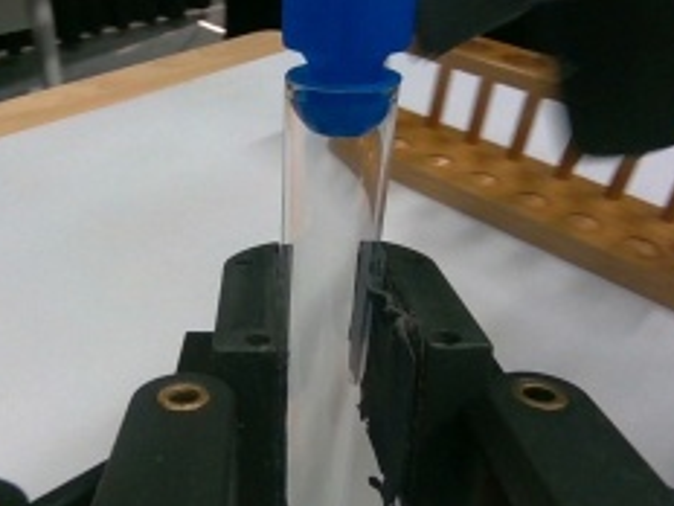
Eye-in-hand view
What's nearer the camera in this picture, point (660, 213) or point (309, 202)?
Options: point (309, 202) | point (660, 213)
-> point (309, 202)
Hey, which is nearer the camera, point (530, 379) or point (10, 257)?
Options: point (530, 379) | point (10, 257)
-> point (530, 379)
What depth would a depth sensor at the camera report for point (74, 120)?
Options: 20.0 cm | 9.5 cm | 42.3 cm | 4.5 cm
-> 42.3 cm
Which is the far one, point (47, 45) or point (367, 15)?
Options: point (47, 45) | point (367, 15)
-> point (47, 45)
